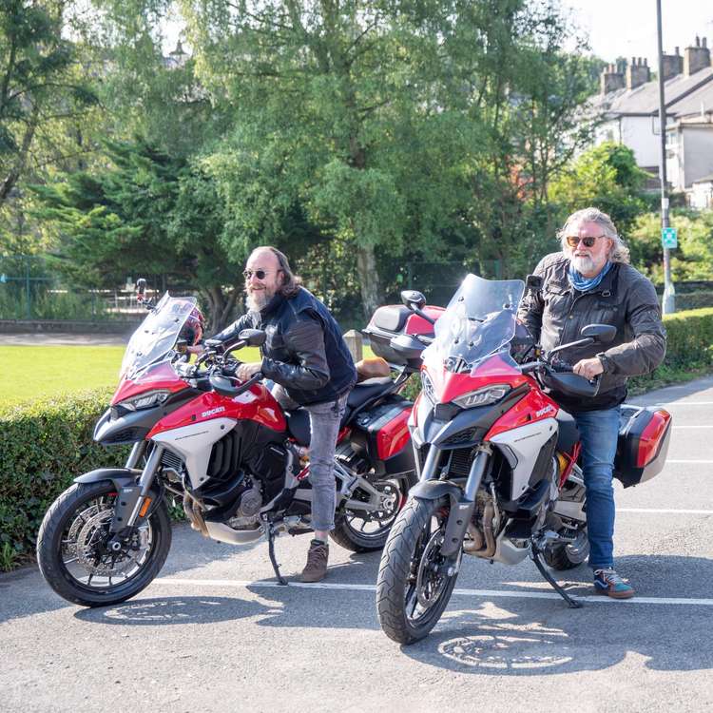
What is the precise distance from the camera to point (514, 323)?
506 cm

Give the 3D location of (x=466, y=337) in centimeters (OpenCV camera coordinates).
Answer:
(50, -9, 494)

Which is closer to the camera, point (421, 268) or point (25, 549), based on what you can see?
point (25, 549)

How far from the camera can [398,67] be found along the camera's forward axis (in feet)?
91.5

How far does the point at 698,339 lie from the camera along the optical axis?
60.7 ft

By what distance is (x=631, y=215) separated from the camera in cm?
3809

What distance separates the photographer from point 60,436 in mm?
6770

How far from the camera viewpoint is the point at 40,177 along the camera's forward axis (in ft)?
135

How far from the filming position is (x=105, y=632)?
507cm

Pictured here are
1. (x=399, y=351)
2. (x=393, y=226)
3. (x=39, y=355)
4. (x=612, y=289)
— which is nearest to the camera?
(x=612, y=289)

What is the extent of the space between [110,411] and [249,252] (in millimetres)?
24933

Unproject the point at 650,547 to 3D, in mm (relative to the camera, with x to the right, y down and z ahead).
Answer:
(1759, 1140, 6508)

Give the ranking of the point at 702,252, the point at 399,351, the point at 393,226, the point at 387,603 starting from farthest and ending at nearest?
the point at 702,252 > the point at 393,226 > the point at 399,351 > the point at 387,603

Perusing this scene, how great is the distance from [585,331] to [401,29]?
79.9 ft

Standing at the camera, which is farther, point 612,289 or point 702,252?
point 702,252

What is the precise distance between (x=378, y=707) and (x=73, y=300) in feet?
102

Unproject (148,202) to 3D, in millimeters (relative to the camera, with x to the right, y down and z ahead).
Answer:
(-6030, -4485, 31594)

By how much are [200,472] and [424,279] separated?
27862 millimetres

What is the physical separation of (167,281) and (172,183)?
391 cm

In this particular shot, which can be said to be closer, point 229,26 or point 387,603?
point 387,603

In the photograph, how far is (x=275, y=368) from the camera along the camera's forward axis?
5578mm

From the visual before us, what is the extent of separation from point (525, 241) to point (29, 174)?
19202 mm

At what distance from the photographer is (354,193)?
91.0ft
